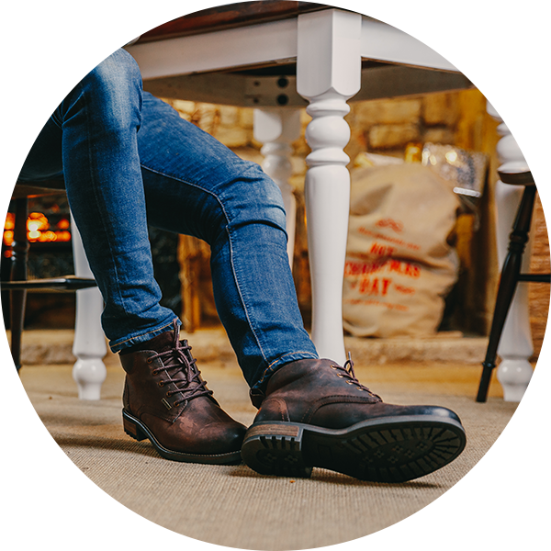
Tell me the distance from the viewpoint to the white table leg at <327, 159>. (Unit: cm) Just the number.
167.9
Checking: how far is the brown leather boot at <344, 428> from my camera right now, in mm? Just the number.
1294
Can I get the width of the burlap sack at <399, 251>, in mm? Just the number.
324
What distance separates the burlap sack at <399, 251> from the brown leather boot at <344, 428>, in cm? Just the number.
168.9
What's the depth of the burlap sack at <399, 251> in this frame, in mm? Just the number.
2938
